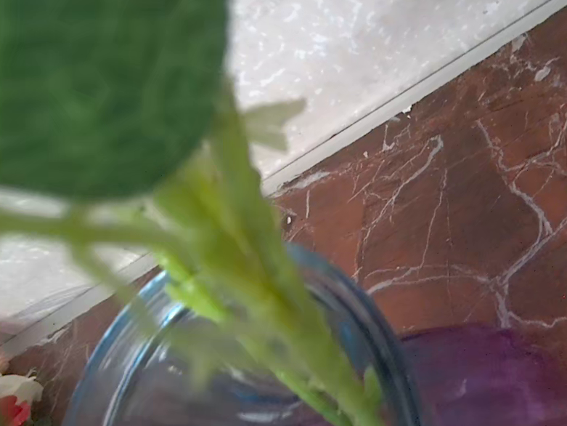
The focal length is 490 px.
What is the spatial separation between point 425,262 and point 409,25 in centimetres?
15.9

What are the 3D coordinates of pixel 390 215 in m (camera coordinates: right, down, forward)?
(0.079, 0.002, 0.354)

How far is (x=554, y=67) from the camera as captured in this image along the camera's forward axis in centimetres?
30.3

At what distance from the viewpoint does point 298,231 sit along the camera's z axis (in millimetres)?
403

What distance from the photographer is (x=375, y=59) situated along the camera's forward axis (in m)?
0.365

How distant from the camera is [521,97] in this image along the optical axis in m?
0.313

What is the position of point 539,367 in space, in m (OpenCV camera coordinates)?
(0.148, 0.086, 0.258)

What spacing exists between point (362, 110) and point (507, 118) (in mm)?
118

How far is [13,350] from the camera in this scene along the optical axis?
59.0 centimetres

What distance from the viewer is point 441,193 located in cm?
33.3

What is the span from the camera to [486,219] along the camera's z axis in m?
0.306

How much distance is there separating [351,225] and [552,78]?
0.176 metres

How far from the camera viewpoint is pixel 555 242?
0.272 metres

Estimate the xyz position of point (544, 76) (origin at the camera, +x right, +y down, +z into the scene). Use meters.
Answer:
(0.178, -0.089, 0.306)

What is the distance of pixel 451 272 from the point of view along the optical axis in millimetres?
312
